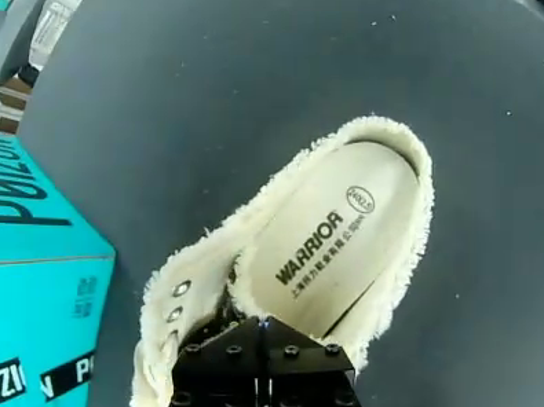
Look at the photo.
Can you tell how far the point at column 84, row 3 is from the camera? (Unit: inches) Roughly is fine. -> 14
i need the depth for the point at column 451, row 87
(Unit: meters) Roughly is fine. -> 0.16
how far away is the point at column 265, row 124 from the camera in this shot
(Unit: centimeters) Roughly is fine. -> 20
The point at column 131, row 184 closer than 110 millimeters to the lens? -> No.
